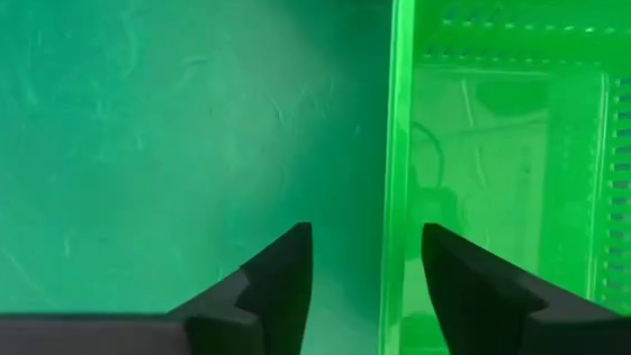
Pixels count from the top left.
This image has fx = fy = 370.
Where along the depth axis is the spot at (8, 191), counting from the camera?
A. 16.5 cm
B. 9.2 cm
C. 5.2 cm
A. 16.5 cm
camera to the spot at (422, 337) distance pls
A. 8.4 cm
B. 4.4 cm
C. 16.3 cm
D. 2.3 cm
C. 16.3 cm
Along the viewing direction, how far away is the spot at (160, 303)?
A. 2.2 cm
B. 16.6 cm
C. 8.4 cm
D. 4.3 cm
B. 16.6 cm
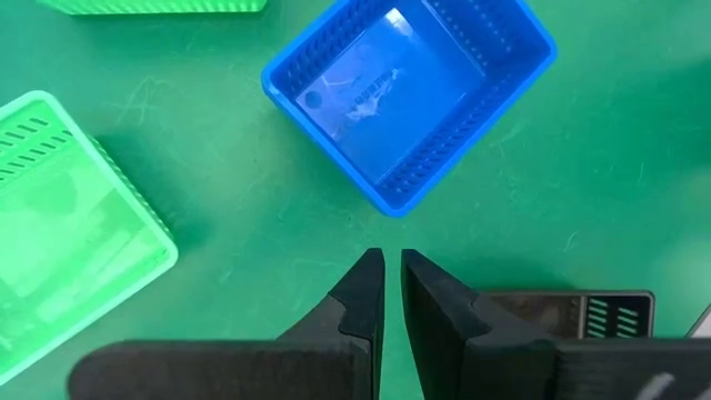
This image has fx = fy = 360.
Where along the depth axis is the spot at (393, 367), counting from the camera?
A. 19.7 cm
B. 29.0 cm
B. 29.0 cm
camera to the spot at (62, 259) distance pls
A. 38.8 cm
B. 23.6 cm
B. 23.6 cm
Along the viewing direction, how far away is the spot at (108, 176)?
A. 19.3 cm
B. 1.8 cm
C. 4.0 cm
D. 8.8 cm
A. 19.3 cm
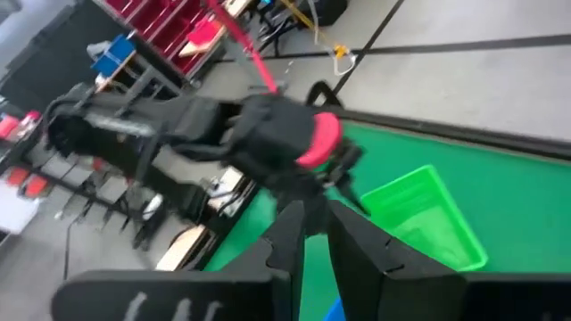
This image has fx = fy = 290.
Where along the depth axis is the spot at (469, 57), counting from the camera?
A. 83.8 cm
B. 154.3 cm
B. 154.3 cm
camera to the spot at (133, 256) distance pls
A. 910.0 cm
B. 590.1 cm
C. 248.1 cm
D. 382.7 cm
C. 248.1 cm
Along the viewing direction, how far away is the spot at (300, 91)?
A. 236.1 cm
B. 478.6 cm
C. 970.2 cm
D. 1966.9 cm
A. 236.1 cm
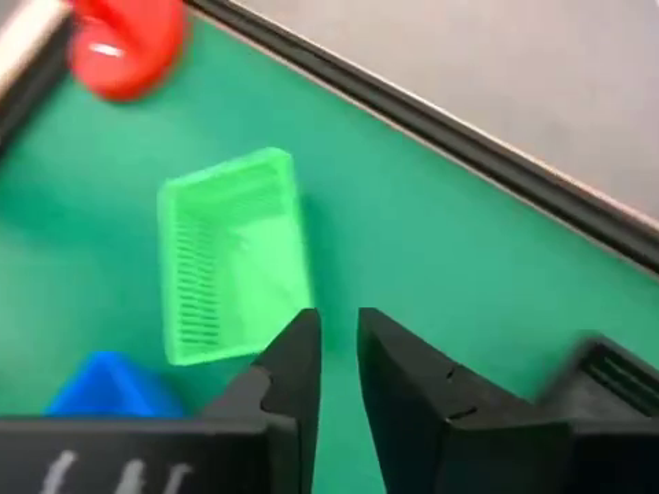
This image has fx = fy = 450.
Where along the depth axis is the spot at (435, 398), counting from the camera?
A. 6.3 cm
B. 12.9 cm
A. 6.3 cm
camera to the spot at (353, 448) distance pls
A. 125.5 cm
B. 16.1 cm
C. 63.3 cm
D. 31.9 cm
D. 31.9 cm
Along the viewing direction, how far away is the spot at (4, 76)?
A. 11.6 cm
B. 54.1 cm
C. 25.0 cm
B. 54.1 cm
